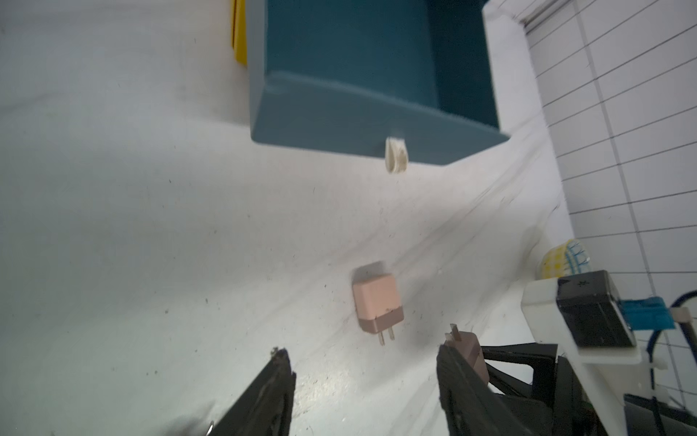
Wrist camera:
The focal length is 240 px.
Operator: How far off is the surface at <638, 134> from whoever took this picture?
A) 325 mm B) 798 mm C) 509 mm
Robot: C)
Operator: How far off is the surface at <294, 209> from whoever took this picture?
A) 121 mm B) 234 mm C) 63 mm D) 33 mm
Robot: B)
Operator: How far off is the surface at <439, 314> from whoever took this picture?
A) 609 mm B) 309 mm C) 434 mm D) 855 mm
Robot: B)
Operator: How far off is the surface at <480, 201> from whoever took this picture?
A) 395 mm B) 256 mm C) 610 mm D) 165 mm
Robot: A)
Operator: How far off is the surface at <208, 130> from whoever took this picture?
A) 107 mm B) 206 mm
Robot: B)
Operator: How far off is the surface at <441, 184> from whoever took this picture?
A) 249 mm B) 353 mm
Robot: B)
